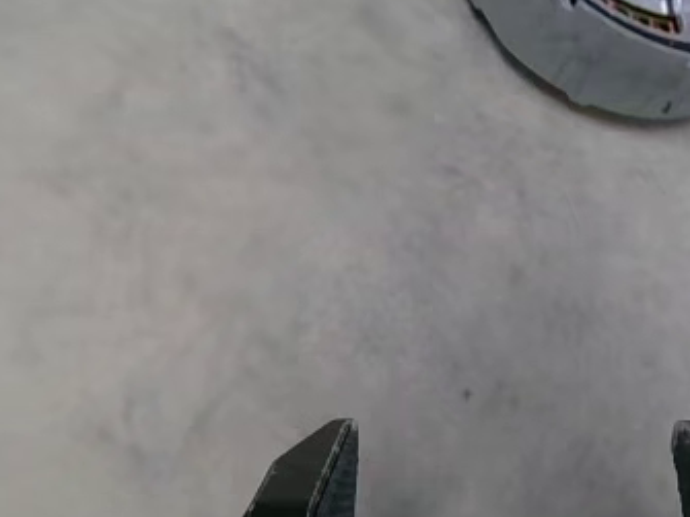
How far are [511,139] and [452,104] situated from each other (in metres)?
0.015

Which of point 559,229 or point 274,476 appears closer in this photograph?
point 274,476

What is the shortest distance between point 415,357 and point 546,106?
0.234ft

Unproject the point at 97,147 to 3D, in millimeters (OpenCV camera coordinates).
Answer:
(-45, -20, 157)

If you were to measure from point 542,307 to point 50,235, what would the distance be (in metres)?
0.093

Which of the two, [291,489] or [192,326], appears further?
[192,326]

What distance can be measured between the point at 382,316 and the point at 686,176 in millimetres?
86

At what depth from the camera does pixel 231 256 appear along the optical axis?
152mm

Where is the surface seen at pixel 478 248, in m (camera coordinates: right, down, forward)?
(0.027, -0.002, 0.164)

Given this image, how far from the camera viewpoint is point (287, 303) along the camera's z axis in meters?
0.150

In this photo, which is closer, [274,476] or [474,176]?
[274,476]

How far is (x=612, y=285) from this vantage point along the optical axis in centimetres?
16.7

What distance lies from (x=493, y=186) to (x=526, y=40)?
1.31 inches

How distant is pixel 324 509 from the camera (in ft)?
0.267

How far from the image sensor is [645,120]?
19.0 centimetres

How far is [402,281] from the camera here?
15.7 cm

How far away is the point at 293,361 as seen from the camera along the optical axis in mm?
145

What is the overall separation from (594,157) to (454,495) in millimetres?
86

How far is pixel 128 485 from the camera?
131mm

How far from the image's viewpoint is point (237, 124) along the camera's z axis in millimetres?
165

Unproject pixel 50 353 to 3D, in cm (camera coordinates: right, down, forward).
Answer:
(-4.8, 1.6, 13.8)
